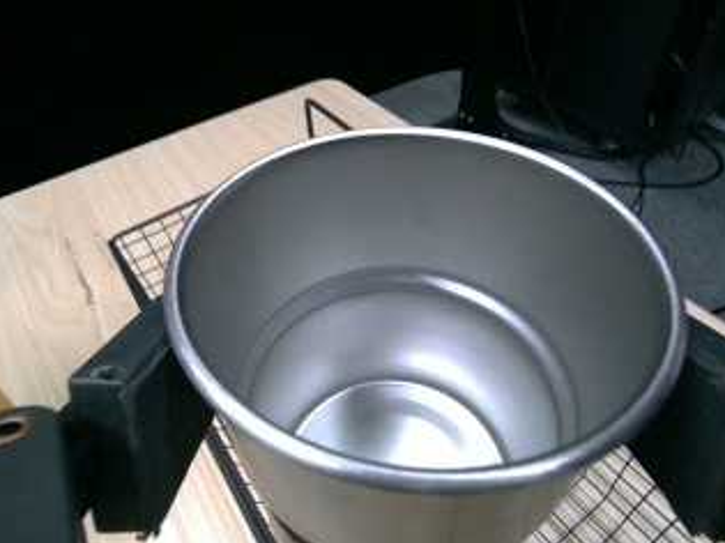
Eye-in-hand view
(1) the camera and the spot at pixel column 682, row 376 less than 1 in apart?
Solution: no
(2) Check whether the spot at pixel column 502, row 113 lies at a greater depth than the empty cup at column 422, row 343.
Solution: yes
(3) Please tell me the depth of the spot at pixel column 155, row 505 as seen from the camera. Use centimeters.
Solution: About 7.0 cm.
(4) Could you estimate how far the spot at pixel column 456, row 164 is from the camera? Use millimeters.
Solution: That's 99 mm.
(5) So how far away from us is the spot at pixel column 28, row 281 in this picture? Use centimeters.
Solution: Approximately 39.5 cm.
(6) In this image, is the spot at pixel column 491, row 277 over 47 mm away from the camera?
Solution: yes
